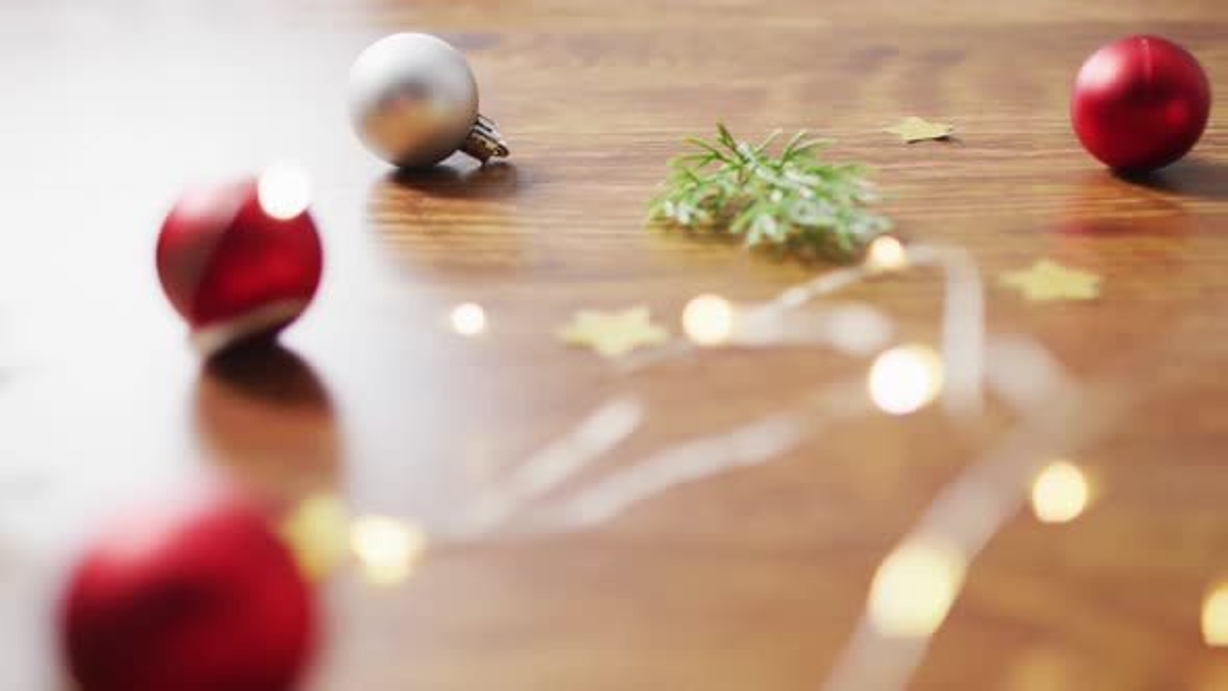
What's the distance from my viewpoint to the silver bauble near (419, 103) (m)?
roughly 0.478 meters
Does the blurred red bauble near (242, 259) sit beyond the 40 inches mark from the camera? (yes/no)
no
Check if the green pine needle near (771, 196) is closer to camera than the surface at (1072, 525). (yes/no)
no
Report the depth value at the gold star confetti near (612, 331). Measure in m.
roughly 0.416 meters
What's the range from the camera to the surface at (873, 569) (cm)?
roughly 35.3 centimeters
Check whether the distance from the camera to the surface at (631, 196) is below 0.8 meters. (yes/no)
yes
